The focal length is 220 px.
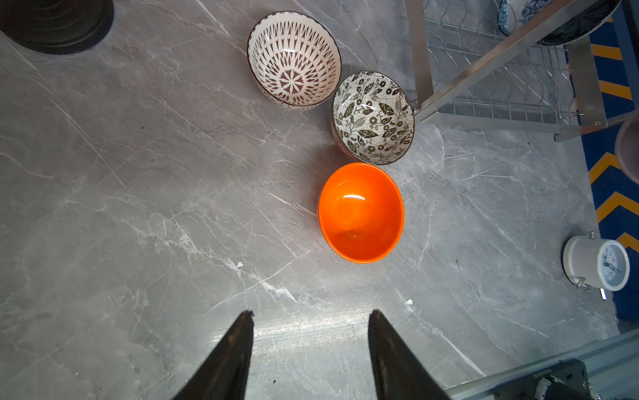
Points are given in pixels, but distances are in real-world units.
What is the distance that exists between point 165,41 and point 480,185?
51.9 cm

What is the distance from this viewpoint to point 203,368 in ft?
0.216

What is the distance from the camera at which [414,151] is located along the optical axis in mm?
363

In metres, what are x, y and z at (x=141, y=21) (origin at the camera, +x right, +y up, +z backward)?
(-0.214, 0.205, -0.280)

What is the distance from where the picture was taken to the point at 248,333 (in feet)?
0.292

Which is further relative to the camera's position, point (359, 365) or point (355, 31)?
point (355, 31)

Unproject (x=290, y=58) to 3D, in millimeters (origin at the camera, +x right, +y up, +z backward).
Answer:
(-31, 176, -307)

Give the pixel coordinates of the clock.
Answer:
(598, 265)

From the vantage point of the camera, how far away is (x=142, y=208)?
0.843 feet

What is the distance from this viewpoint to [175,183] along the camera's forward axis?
0.268 m

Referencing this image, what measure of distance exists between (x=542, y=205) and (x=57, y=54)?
2.507ft

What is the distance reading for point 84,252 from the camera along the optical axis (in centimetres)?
23.9

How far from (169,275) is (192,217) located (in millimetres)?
65

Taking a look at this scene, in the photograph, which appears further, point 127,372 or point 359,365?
point 359,365

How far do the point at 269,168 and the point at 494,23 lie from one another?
536 millimetres

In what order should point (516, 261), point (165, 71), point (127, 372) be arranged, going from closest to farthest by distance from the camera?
point (127, 372), point (165, 71), point (516, 261)

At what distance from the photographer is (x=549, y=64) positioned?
478 mm

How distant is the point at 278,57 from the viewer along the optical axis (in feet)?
0.987
